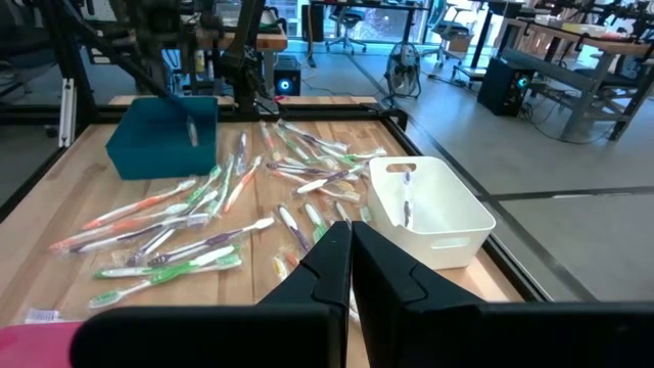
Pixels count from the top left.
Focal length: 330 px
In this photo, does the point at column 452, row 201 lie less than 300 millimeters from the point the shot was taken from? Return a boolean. False
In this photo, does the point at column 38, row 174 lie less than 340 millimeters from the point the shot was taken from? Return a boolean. False
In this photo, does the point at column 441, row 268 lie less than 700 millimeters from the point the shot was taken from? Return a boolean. True
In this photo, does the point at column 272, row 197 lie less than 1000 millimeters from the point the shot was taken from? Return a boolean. True
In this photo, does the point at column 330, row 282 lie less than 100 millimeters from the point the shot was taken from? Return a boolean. True
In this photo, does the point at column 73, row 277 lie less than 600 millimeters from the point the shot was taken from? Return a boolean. True
